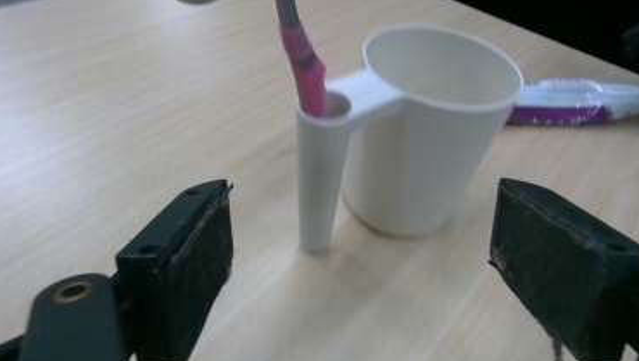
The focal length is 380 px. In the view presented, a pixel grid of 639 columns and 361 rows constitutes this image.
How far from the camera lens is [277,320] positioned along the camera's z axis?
0.185 m

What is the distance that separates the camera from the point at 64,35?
35.0 cm

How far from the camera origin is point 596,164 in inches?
11.08

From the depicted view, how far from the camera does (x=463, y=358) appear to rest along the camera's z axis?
0.585 feet

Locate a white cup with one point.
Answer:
[430,130]

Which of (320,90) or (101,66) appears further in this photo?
(101,66)

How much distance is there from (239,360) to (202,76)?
234 mm

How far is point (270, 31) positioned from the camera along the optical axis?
385mm

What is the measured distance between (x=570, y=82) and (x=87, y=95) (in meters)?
0.391

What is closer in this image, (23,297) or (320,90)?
(320,90)

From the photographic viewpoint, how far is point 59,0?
39.5 centimetres

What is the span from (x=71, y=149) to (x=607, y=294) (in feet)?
0.946

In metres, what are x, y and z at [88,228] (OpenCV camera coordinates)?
(-0.128, 0.027, 0.212)

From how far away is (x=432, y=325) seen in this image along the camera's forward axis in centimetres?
18.8

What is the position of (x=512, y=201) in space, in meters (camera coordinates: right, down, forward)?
(0.045, 0.005, 0.086)

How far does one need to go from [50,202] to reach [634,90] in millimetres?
438

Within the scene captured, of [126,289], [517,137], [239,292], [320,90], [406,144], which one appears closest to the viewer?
[126,289]

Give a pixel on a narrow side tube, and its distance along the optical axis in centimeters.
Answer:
(316, 182), 16.3 centimeters

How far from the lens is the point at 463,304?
0.645 ft
